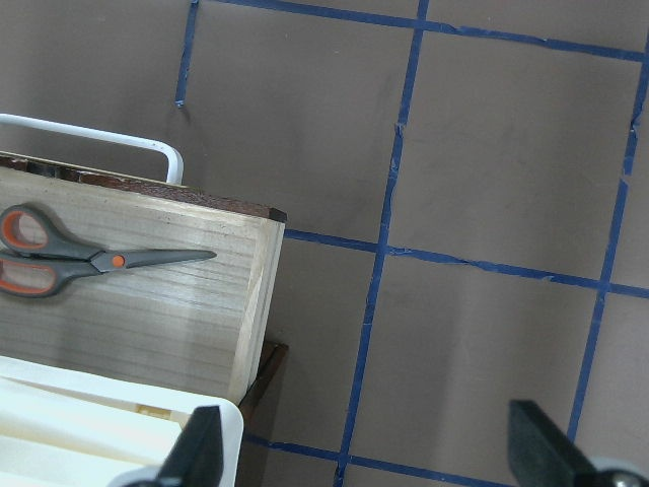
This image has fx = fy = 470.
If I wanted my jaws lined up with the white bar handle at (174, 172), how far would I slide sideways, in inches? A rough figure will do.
left: 5 in
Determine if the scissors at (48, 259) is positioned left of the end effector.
yes
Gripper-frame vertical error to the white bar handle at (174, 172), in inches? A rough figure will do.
up: 4 in
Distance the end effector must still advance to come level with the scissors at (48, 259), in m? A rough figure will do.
0.25 m
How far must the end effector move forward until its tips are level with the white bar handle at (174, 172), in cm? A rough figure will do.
22 cm
